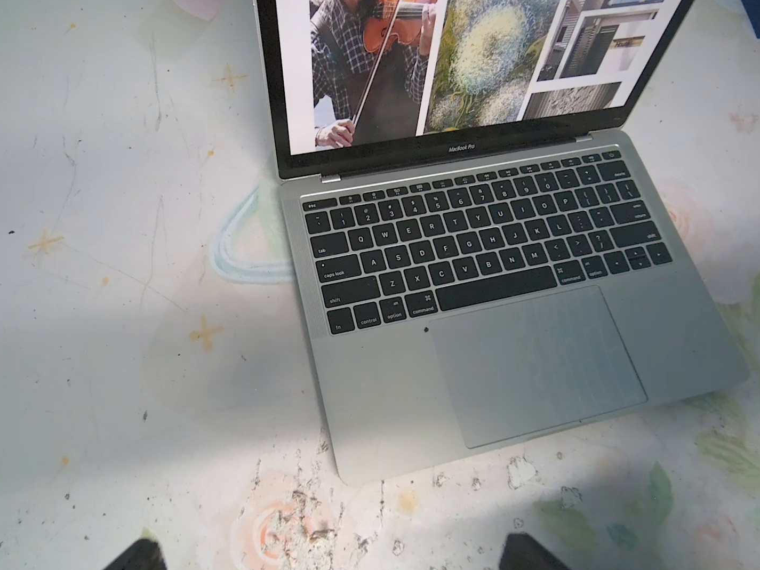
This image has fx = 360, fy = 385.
### how far the laptop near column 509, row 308 from gripper fingers
A. 6.3 in
B. 8.8 in
B.

